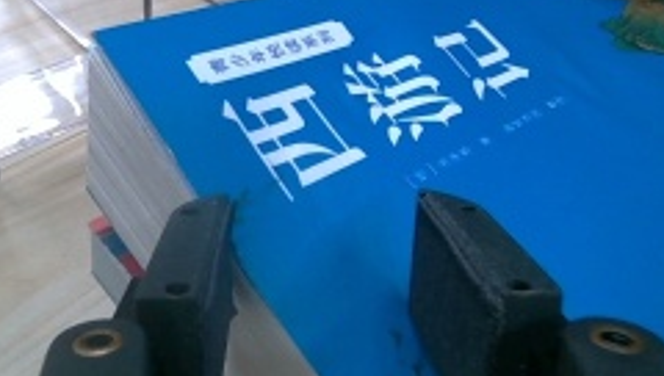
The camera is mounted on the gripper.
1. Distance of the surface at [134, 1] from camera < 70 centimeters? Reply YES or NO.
YES
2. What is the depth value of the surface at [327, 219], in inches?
4.6 inches
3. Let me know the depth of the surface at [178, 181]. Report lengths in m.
0.113 meters
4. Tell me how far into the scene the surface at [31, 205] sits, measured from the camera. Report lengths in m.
0.218 meters
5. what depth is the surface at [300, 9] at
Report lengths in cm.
16.9 centimeters
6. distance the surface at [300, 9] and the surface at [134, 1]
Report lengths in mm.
183 millimeters
